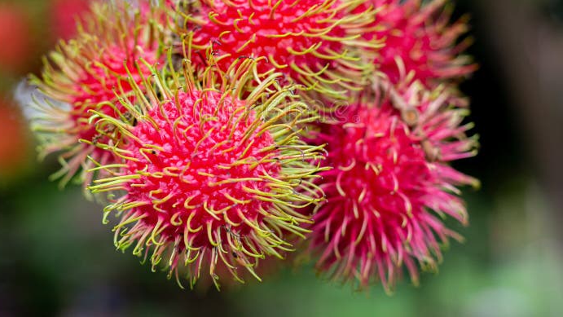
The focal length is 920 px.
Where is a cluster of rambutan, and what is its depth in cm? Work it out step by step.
Position in the image: (267, 115)
Opposite edges: (36, 105), (463, 118)
Span in the image = sqrt((463 - 36)^2 + (118 - 105)^2) = 427 px
True span ≈ 12.0 cm
Distance = focal length * true span / span in the image = 920 * 12.0 / 427 = 25.9 cm
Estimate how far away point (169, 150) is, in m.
0.23
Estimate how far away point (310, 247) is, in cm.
27.7
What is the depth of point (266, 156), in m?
0.24
